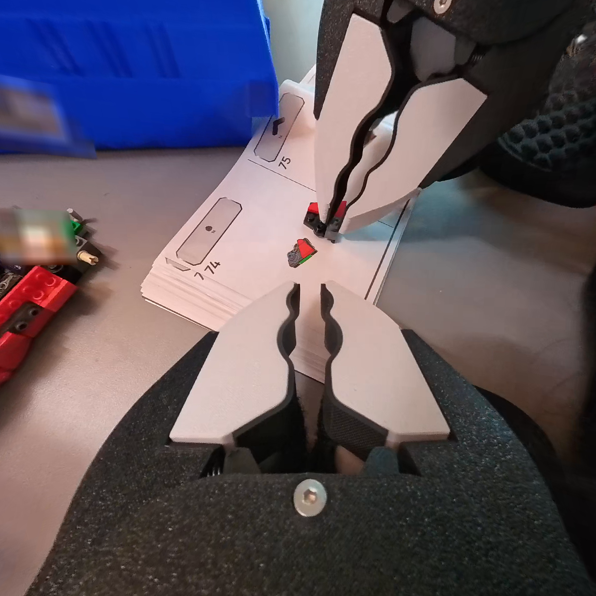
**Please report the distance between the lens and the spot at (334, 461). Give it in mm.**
139

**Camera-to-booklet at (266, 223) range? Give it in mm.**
189

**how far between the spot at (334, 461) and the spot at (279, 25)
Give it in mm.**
361

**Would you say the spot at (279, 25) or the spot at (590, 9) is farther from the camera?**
spot at (279, 25)

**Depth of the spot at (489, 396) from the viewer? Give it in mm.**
147

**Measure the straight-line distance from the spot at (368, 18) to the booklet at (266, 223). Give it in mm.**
110

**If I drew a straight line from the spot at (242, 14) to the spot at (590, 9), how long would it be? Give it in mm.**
132

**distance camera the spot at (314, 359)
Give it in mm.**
160

